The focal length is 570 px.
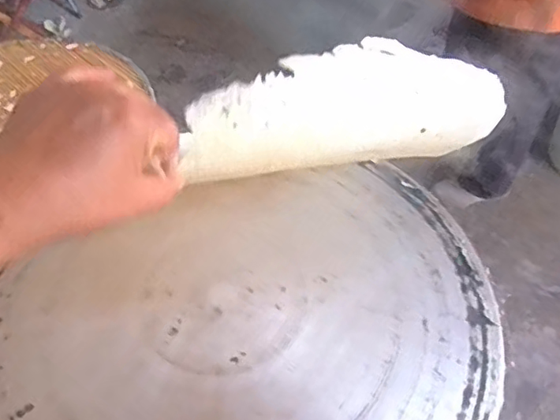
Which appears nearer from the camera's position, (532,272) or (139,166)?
(139,166)

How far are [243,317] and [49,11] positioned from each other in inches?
88.24

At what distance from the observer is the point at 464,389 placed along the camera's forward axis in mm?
612

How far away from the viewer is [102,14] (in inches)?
101.96

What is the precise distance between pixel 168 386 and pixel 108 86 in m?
0.408

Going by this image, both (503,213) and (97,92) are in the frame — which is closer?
(97,92)

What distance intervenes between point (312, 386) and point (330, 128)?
1.052 ft

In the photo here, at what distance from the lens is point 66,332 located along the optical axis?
0.644 meters

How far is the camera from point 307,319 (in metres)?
0.654

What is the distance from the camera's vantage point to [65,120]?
0.883ft

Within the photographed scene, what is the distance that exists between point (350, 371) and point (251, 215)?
0.796ft

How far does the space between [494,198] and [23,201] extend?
5.287 feet

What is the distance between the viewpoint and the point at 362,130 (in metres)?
0.424

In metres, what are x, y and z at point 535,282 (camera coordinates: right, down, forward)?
(0.692, 0.197, 1.551)

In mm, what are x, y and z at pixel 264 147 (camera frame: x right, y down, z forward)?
(-10, -41, 375)

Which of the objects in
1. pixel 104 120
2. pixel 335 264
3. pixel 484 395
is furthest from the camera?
pixel 335 264

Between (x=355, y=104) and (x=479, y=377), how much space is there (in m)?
0.373

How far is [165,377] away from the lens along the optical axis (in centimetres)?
60.7

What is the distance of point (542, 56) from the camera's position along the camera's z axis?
129.4cm

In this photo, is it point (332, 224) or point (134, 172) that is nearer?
point (134, 172)

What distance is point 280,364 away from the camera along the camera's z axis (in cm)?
62.3

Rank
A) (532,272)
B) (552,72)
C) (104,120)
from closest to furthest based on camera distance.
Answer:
(104,120), (552,72), (532,272)

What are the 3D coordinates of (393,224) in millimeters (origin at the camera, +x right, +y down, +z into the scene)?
(149, 19, 754)
